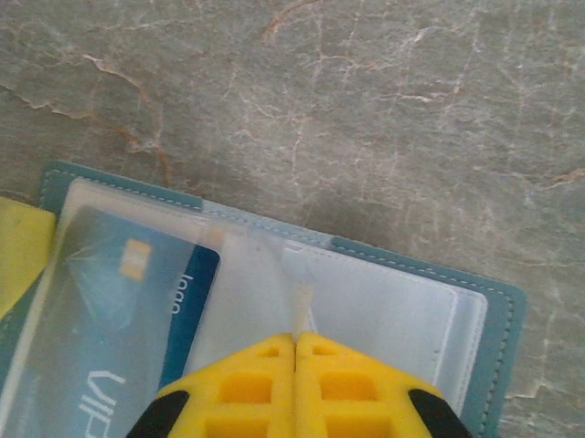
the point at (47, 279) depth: 12 cm
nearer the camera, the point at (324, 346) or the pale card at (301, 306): the point at (324, 346)
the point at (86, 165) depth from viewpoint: 12 cm
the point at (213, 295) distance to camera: 11 cm
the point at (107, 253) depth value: 11 cm
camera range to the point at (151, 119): 12 cm
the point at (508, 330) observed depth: 10 cm
